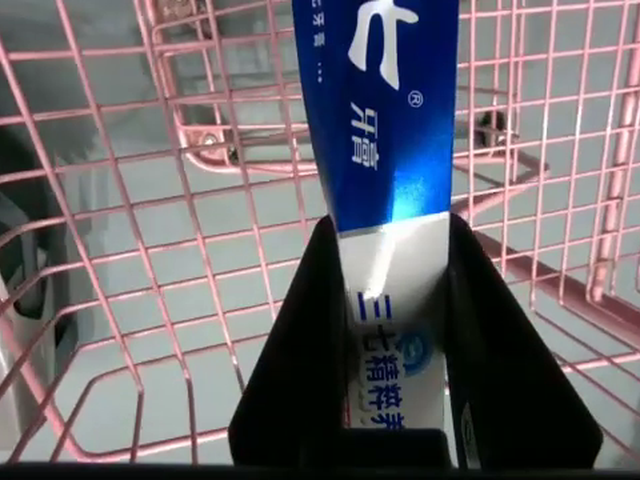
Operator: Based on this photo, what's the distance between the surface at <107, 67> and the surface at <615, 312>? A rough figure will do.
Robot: Best guess: 76 cm.
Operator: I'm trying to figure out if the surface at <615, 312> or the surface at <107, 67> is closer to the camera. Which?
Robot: The surface at <615, 312> is closer to the camera.
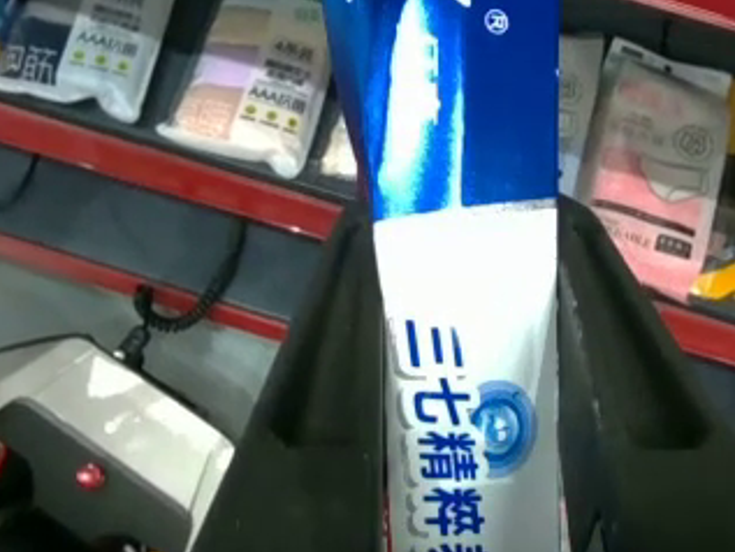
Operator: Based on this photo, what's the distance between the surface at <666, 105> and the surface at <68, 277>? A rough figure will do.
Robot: Best guess: 85 cm.
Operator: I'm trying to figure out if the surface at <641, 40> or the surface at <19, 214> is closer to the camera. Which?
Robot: The surface at <641, 40> is closer to the camera.
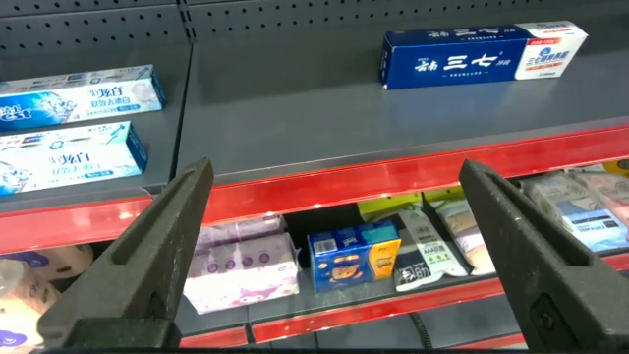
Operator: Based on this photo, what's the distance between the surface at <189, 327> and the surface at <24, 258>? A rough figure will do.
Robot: Best guess: 34 cm.
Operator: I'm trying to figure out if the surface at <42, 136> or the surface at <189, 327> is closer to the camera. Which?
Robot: The surface at <42, 136> is closer to the camera.
